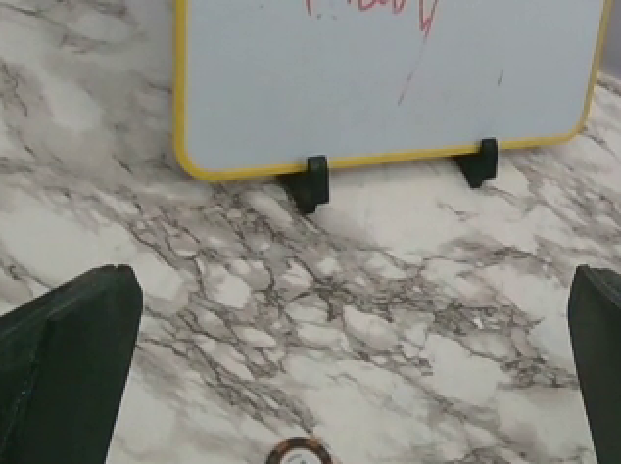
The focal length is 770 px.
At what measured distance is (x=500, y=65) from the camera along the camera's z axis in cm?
54.7

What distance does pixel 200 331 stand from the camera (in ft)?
1.473

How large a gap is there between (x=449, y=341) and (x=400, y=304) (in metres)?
0.041

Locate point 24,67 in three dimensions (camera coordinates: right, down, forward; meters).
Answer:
(-0.178, -0.103, 0.493)

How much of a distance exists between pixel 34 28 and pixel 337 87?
20.2cm

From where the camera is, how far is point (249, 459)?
42.3 cm

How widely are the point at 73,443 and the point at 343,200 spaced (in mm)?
418

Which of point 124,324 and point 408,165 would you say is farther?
point 408,165

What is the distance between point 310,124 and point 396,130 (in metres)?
0.069

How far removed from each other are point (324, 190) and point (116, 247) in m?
0.132

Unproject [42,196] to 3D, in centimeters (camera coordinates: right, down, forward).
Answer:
(-15.2, -2.1, 45.5)

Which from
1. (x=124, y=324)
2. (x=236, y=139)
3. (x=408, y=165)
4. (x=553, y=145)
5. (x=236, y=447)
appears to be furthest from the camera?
(x=553, y=145)

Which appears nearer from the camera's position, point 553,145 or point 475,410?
point 475,410

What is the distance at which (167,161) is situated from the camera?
498mm

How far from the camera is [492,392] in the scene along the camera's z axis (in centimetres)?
50.0

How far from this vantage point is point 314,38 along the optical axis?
469mm

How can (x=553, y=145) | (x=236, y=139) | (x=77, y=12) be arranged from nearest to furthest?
(x=236, y=139) → (x=77, y=12) → (x=553, y=145)

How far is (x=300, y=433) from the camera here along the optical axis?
0.440m

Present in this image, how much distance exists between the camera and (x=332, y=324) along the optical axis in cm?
48.2

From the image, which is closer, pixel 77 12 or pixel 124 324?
pixel 124 324

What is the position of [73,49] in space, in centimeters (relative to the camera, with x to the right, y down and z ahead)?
(-15.4, -12.0, 51.3)

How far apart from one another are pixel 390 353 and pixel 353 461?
74mm

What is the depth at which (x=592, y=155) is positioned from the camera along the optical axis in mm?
660
